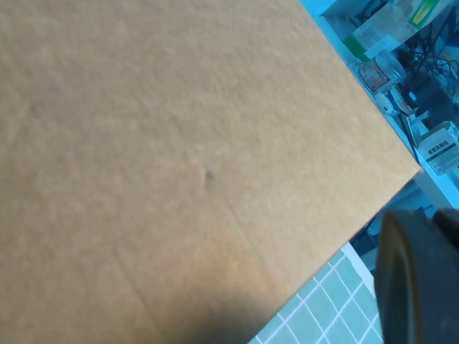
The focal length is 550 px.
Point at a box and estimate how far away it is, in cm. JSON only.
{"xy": [444, 146], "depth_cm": 112.8}
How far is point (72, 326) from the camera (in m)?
0.072
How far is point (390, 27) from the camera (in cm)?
128.3
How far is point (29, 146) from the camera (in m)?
0.084
